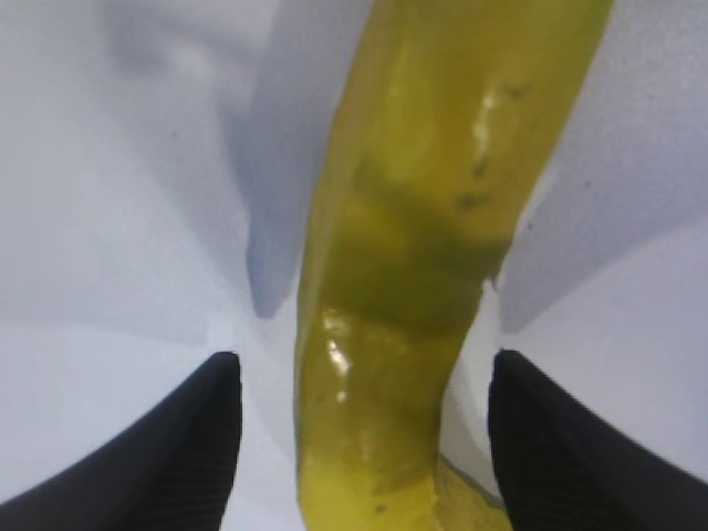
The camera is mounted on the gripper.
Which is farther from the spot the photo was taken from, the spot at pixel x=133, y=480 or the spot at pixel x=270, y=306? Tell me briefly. That would be the spot at pixel x=270, y=306.
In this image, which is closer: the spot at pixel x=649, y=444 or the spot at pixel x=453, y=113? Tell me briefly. The spot at pixel x=453, y=113 is closer.
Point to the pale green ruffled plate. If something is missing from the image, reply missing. missing
